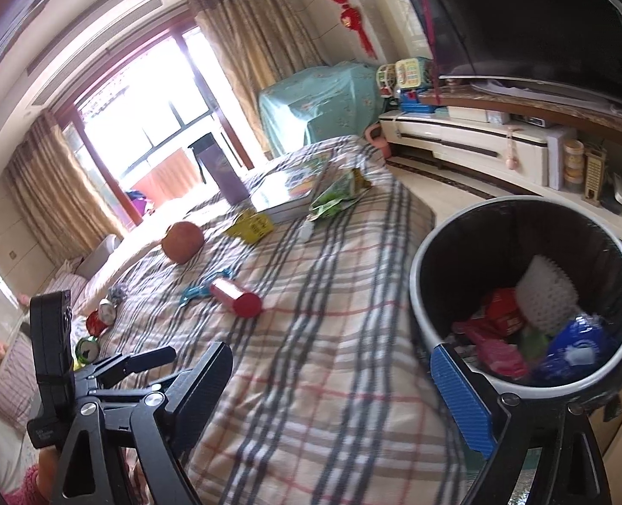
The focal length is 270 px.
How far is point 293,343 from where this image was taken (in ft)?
0.741

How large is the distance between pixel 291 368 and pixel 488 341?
0.629 feet

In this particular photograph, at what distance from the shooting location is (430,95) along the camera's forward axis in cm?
105.7

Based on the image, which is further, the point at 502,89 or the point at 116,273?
the point at 116,273

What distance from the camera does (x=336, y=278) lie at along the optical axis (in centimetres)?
26.6

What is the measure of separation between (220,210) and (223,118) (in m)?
2.153

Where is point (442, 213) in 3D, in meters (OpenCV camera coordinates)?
(0.571, -0.180, 1.049)

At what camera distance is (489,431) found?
49 millimetres

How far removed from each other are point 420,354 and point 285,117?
1.985 metres

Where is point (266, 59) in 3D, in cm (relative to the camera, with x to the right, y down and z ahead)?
(-45.7, -184.3, 199.7)

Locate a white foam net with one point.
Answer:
(544, 295)

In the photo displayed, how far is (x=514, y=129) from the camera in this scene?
731mm

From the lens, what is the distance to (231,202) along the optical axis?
62.6cm

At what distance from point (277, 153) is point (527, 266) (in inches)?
90.24

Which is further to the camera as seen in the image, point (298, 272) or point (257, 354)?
point (298, 272)

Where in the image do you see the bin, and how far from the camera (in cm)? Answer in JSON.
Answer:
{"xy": [422, 320], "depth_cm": 15.9}

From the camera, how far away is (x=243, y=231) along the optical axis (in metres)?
0.403

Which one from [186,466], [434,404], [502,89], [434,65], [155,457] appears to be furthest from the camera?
[434,65]

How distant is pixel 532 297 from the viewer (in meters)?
0.191
